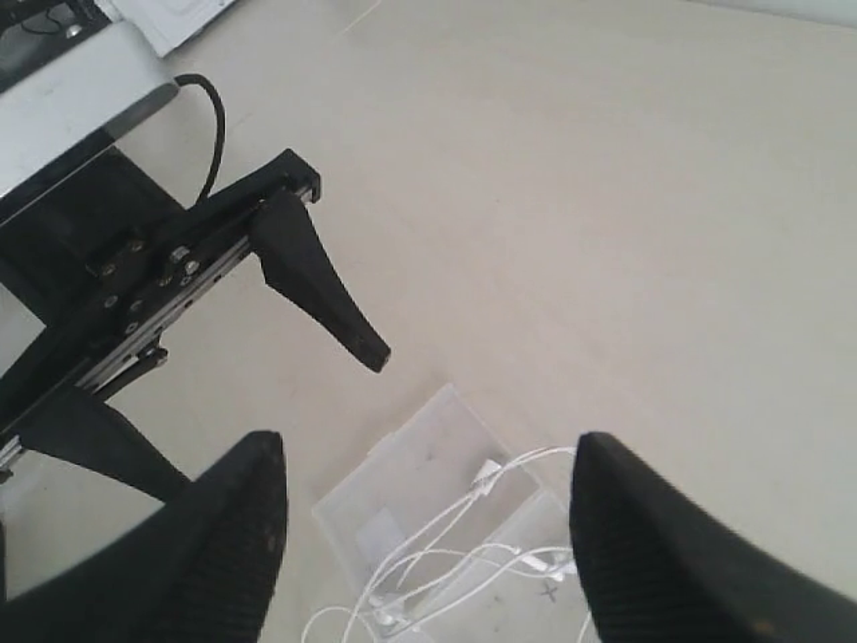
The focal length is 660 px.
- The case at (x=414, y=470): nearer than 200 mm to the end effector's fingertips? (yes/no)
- No.
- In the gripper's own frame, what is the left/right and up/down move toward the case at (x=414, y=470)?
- Left: 6 mm, then down: 160 mm.
